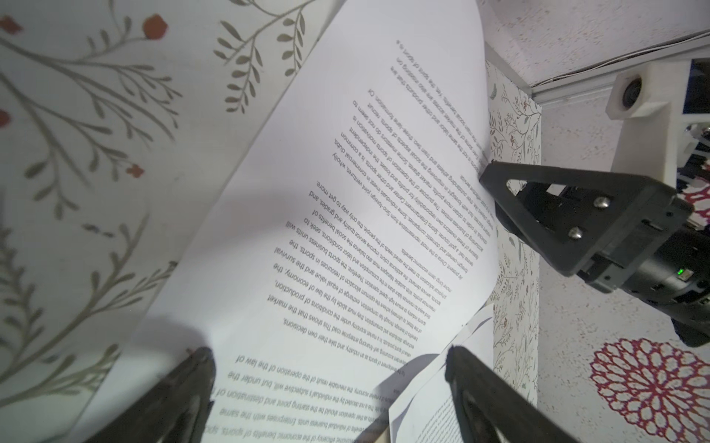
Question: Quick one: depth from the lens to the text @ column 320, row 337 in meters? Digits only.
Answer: 0.134

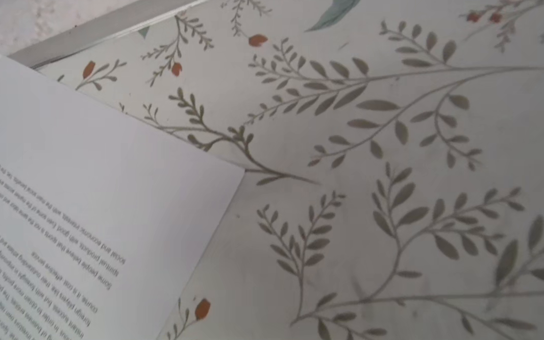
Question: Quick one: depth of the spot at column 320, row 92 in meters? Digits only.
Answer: 0.169

